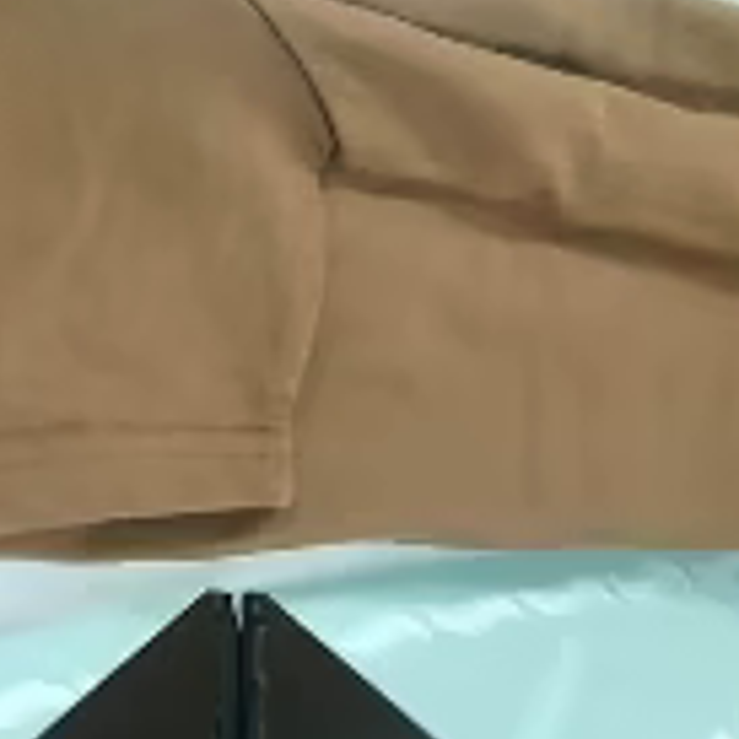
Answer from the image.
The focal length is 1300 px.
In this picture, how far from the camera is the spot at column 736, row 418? It's roughly 0.425 m from the lens.
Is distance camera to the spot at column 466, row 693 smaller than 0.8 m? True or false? True.
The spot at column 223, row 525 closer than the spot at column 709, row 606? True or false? True.
